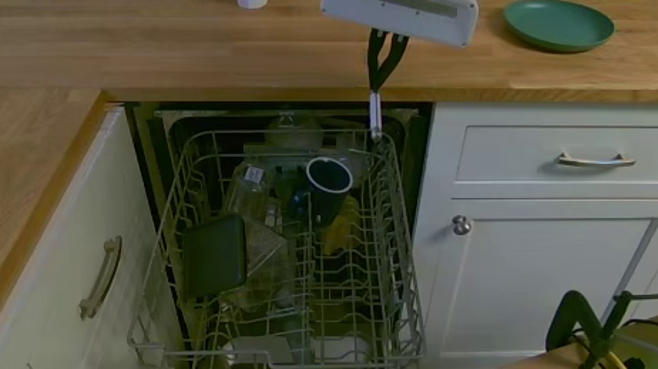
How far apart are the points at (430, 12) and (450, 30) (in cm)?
3.6
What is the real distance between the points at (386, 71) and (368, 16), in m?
0.088
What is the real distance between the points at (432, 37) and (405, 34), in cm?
3.5
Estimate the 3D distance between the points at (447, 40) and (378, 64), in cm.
9.8
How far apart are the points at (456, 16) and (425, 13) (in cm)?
3.9
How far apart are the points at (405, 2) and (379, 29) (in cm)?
5.1
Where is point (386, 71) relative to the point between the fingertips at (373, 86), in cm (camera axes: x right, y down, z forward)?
1.4, -1.6, -2.9
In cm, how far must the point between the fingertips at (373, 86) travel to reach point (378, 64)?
4.3
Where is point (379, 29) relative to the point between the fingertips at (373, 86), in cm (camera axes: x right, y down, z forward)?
0.0, -6.8, -6.5
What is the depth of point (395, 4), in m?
0.710
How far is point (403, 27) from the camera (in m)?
0.726
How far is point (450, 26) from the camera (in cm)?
71.6
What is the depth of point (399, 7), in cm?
71.1
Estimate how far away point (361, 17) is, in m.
0.726
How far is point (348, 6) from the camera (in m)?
0.719
